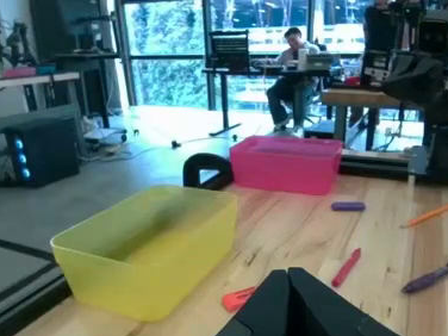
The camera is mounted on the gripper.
Moving the yellow bin @ 141,252 horizontally to reach the red crayon @ 349,263: right or left?
right

Can you tell me whether moving the gripper 7 inches forward would leave its fingertips short of the red crayon @ 349,263?
yes

Would a 30 inches advance along the gripper axis move the fingertips beyond the level of the yellow bin @ 141,252?
yes

